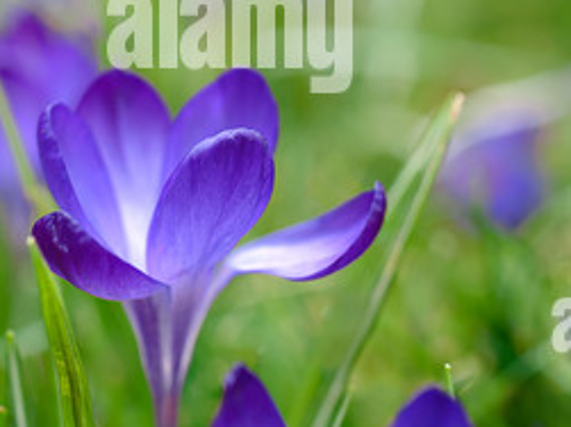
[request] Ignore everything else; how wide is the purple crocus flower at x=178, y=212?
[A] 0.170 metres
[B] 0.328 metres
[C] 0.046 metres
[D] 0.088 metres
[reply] C
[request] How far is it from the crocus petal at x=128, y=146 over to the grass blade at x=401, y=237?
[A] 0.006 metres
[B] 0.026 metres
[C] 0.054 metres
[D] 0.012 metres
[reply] C
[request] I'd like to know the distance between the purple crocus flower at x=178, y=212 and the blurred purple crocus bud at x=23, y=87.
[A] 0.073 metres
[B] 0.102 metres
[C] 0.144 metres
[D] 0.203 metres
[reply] B
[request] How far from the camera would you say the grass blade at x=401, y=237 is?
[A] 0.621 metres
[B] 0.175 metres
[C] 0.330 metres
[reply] C
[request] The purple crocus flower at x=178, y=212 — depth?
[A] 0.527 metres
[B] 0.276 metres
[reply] B
